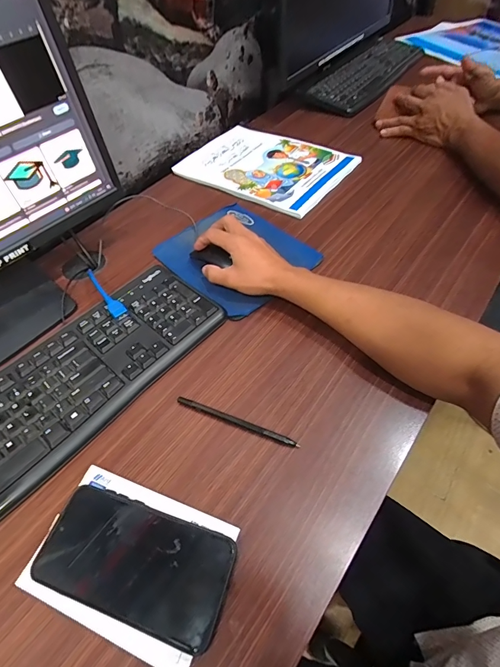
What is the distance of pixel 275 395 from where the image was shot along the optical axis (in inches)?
15.81

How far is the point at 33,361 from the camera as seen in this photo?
1.424 feet

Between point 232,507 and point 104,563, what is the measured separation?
0.374 ft

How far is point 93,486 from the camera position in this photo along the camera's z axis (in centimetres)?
34.7

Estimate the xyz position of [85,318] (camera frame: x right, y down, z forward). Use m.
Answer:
(-0.214, -0.020, 0.472)

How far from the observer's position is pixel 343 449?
36.3cm

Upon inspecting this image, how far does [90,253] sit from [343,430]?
0.46 metres

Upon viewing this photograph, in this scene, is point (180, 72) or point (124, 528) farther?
point (180, 72)

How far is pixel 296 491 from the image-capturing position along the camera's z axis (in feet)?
1.12

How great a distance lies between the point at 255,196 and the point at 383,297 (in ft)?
1.10

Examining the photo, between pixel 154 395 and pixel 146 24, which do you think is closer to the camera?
pixel 154 395

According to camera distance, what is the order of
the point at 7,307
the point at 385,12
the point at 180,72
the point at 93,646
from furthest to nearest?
the point at 385,12 → the point at 180,72 → the point at 7,307 → the point at 93,646

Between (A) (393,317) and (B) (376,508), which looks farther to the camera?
(A) (393,317)

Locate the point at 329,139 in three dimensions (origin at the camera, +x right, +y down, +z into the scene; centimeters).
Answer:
(18.2, -44.2, 83.0)

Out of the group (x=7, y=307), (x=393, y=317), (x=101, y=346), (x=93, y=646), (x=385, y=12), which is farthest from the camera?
(x=385, y=12)

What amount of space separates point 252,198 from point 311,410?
1.335 feet

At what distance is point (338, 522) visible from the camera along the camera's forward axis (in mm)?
323

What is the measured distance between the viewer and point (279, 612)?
290 millimetres

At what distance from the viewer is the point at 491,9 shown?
1461 mm

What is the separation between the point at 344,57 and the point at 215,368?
0.91m

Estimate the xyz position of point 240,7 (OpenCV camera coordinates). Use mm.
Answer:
(-18, -647, 724)

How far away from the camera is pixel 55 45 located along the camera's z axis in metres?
0.40

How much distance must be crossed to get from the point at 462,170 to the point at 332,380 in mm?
492
